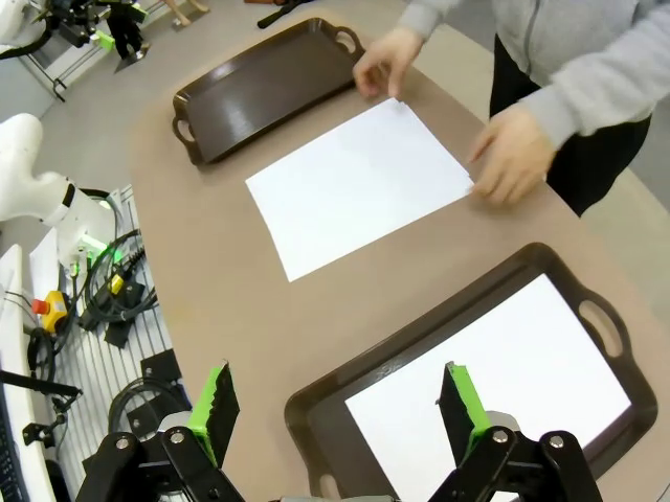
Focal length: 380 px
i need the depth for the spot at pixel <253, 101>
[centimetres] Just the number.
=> 68.6
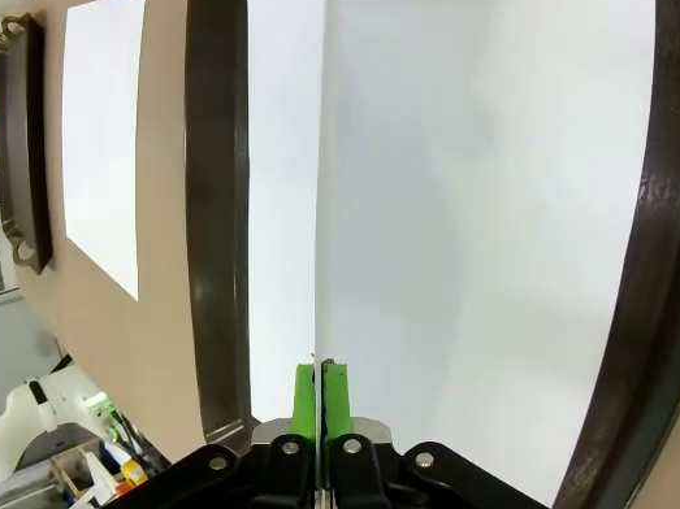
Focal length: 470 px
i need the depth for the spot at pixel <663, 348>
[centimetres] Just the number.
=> 15.2
